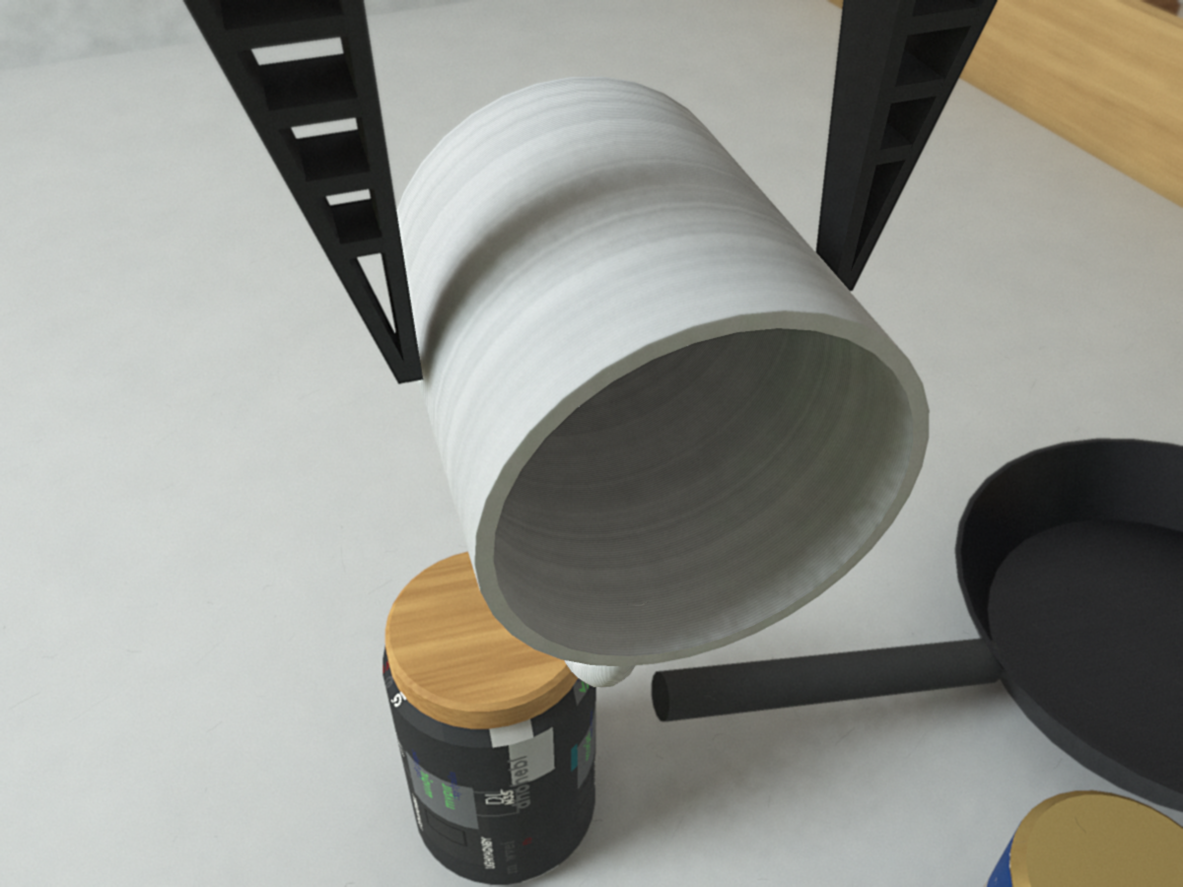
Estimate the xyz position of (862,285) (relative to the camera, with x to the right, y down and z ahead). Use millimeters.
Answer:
(211, -123, 803)

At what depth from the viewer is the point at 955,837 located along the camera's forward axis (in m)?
0.470

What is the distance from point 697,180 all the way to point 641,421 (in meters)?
0.077

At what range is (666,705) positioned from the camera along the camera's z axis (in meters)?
0.442

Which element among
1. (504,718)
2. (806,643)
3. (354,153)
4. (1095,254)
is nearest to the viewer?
(354,153)

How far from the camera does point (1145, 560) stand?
58.9 centimetres

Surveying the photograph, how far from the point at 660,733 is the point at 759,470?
325mm

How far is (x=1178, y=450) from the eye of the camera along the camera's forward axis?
599 mm

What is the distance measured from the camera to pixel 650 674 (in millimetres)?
535

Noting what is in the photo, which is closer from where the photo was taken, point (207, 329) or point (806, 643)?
point (806, 643)

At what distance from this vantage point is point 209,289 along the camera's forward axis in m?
0.797

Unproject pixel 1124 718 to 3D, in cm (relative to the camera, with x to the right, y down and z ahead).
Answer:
(26.4, 13.7, 51.2)

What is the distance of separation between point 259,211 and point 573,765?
64.0cm

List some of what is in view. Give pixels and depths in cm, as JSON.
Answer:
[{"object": "mug", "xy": [682, 446], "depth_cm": 23.0}]

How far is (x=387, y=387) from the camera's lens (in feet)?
2.325

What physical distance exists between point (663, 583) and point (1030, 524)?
463 mm

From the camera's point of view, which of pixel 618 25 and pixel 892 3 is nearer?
pixel 892 3

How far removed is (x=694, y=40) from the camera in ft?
3.839
